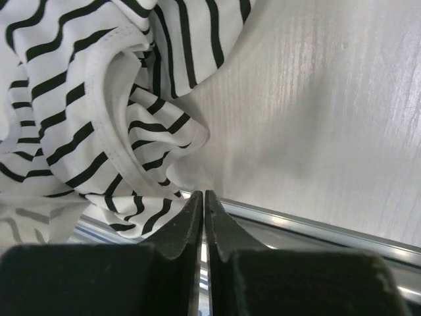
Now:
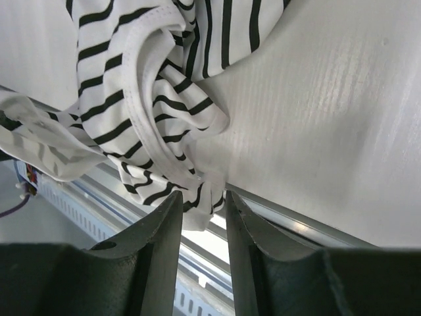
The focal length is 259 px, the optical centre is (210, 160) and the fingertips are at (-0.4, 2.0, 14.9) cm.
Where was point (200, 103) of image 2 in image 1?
[178, 120]
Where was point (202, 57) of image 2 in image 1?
[167, 78]
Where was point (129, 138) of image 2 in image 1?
[107, 173]
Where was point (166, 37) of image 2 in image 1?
[131, 59]
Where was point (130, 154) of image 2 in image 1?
[111, 190]
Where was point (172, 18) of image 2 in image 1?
[133, 37]
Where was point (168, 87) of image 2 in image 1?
[141, 110]
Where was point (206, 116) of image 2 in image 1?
[187, 132]
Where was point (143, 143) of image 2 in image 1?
[123, 176]
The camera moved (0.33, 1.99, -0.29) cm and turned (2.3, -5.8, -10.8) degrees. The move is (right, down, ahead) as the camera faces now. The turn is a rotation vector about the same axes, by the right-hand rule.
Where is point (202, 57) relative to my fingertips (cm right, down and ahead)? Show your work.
In image 1: (167, 78)
Lens distortion: small
With the camera's turn undone = (167, 78) rotated by (-2.3, 5.8, 10.8) degrees = (209, 86)
Parallax in y = 86 - 57 = 29 px
Pixels from centre = 86 - 160 = -74 px
Depth = (focal length * move down - pixels from centre * move ahead) / parallax = (259 * 1.99 - (-74) * (-0.29)) / 29 = (515.41 - 21.46) / 29 = 493.95 / 29 = 17.0 cm
Right of the camera = (x - centre x) * depth / focal length = (202 - 210) * 17.0 / 259 = -0.5 cm
Down from the camera = (y - centre y) * depth / focal length = (57 - 160) * 17.0 / 259 = -6.8 cm
Offset = (right, down, depth) - fingertips = (-0.5, -6.8, 17.0) - (-0.4, 2.0, 14.9) = (-0.1, -8.8, 2.1) cm
Would the fingertips close on that exact spot? no
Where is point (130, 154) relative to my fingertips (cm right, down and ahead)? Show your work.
In image 1: (111, 190)
Lens distortion: small
With the camera's turn undone = (111, 190) rotated by (-2.3, 5.8, 10.8) degrees = (135, 183)
Parallax in y = 183 - 154 = 29 px
Pixels from centre = 183 - 160 = 23 px
Depth = (focal length * move down - pixels from centre * move ahead) / parallax = (259 * 1.99 - 23 * (-0.29)) / 29 = (515.41 - (-6.67)) / 29 = 522.08 / 29 = 18.0 cm
Right of the camera = (x - centre x) * depth / focal length = (130 - 210) * 18.0 / 259 = -5.6 cm
Down from the camera = (y - centre y) * depth / focal length = (154 - 160) * 18.0 / 259 = -0.4 cm
Offset = (right, down, depth) - fingertips = (-5.6, -0.4, 18.0) - (-0.4, 2.0, 14.9) = (-5.2, -2.4, 3.1) cm
Would the fingertips close on that exact spot? no
